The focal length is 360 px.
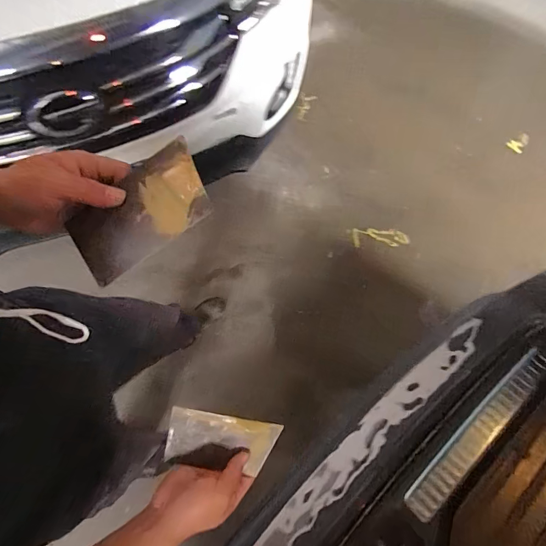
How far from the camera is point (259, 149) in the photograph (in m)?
1.409

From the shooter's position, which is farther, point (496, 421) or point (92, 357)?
point (92, 357)

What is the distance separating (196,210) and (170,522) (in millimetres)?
342

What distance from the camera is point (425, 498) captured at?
62.7 centimetres

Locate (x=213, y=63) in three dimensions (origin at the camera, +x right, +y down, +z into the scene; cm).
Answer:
(-17.3, -60.8, 105.0)

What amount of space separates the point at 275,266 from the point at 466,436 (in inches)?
40.94

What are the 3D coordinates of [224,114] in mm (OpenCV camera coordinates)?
(-154, -506, 1156)

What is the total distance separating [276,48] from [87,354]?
3.501ft

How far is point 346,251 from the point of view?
5.354ft

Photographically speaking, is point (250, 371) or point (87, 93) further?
point (250, 371)

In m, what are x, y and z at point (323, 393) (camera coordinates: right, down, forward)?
(0.190, 0.453, 1.362)

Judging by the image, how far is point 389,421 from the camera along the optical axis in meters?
0.719

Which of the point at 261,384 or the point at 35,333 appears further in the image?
the point at 261,384

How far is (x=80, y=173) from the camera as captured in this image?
0.315 meters

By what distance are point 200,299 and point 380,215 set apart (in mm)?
949

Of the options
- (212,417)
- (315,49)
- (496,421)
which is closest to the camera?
(212,417)

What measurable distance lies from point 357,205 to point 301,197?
0.284 metres

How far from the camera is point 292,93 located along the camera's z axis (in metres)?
1.476

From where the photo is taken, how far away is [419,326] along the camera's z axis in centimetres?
140.2

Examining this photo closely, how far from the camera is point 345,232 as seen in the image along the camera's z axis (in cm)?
167.8

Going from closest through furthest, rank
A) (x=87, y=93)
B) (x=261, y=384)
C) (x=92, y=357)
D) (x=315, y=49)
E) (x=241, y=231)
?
(x=92, y=357)
(x=87, y=93)
(x=261, y=384)
(x=241, y=231)
(x=315, y=49)

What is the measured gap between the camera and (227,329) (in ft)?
4.987

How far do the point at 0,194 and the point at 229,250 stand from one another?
130.9cm
